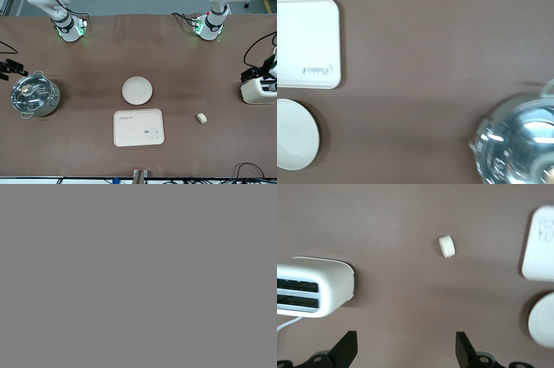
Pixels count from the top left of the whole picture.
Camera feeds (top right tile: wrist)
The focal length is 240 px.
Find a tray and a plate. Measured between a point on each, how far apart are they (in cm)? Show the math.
Tray: at (288, 42), depth ≈ 62.5 cm
Plate: at (287, 134), depth ≈ 67.7 cm
Gap across the image ≈ 25.0 cm
Depth gap = 67.7 - 62.5 = 5.2 cm
Total distance = sqrt(gap across the image^2 + depth gap^2) = sqrt(25.0^2 + 5.2^2) = 25.5 cm
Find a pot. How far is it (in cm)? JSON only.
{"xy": [541, 163], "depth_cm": 38.4}
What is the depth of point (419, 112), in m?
0.589
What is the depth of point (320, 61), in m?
0.616
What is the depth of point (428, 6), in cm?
54.2
